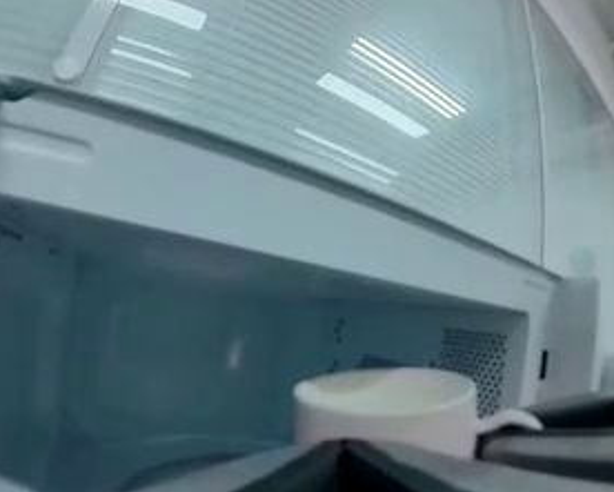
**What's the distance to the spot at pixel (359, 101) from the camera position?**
About 61.2 cm.

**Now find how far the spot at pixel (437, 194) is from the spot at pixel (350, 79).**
They're about 30.6 cm apart.

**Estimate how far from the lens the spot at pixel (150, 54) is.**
Depth: 41.3 cm.

